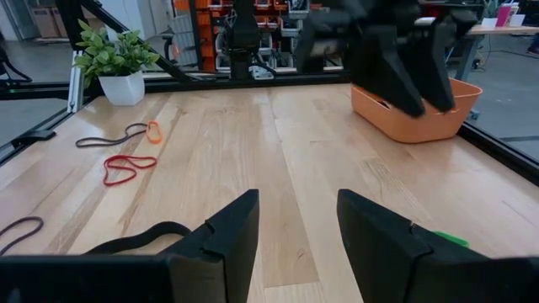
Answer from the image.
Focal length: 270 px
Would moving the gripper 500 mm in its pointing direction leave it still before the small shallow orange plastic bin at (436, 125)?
no
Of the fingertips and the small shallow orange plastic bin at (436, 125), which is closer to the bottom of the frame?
the fingertips
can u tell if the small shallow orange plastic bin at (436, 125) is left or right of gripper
right
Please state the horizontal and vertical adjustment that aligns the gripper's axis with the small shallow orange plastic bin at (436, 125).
right 239 mm, down 50 mm
